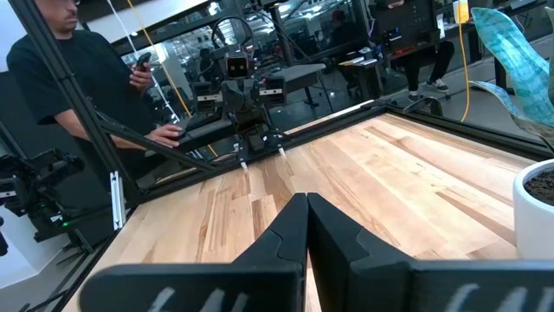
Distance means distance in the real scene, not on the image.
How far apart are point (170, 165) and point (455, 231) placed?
79.9cm

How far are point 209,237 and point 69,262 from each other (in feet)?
8.691

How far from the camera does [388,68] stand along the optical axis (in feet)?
8.080

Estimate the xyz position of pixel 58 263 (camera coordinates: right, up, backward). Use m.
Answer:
(-1.944, -0.923, -2.411)

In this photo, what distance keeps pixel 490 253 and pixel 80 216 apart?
0.906 metres

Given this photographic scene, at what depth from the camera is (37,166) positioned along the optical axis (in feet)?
2.462

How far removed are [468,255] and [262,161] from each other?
52.8 centimetres

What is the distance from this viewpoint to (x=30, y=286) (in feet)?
7.196

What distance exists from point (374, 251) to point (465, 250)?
0.297 metres

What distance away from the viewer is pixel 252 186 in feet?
2.031

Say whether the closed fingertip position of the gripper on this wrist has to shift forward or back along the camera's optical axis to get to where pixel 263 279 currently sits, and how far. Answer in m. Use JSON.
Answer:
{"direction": "back", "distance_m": 0.074}

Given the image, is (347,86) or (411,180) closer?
(411,180)

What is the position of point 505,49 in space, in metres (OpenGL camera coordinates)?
(0.190, 0.092, -0.237)

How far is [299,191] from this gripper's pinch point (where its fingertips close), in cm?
42.2

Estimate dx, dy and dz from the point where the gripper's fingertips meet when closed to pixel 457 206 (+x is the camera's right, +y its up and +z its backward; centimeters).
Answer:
(21.2, -4.4, -24.6)

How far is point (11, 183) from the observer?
2.149 ft

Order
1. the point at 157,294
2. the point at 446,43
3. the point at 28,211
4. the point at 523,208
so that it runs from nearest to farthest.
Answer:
the point at 157,294
the point at 523,208
the point at 28,211
the point at 446,43

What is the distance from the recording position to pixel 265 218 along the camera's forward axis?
1.574 ft

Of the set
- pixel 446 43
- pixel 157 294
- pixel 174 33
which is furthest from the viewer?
pixel 174 33

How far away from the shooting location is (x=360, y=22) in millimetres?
3254

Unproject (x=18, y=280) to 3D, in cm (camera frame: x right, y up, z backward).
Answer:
(-224.2, -104.3, -236.9)

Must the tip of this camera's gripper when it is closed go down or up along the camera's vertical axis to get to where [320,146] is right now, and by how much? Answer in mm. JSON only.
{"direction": "up", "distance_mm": 45}

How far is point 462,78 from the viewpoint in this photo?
326.0 cm

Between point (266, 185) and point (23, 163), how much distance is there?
634 millimetres

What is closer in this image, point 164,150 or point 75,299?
point 75,299

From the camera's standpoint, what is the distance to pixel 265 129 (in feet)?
2.556

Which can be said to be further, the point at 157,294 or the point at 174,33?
the point at 174,33
